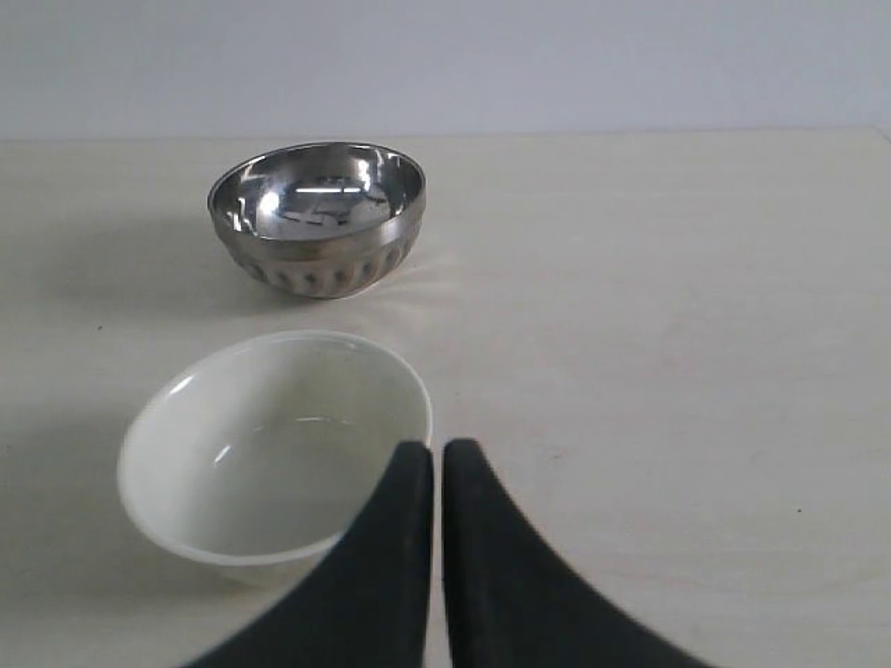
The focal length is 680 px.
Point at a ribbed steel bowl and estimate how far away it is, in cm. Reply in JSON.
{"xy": [318, 216], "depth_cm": 46.9}
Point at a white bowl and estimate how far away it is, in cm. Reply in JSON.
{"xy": [276, 448], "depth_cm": 34.2}
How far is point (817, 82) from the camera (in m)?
0.64
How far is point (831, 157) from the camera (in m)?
0.61
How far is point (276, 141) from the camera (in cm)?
68.1
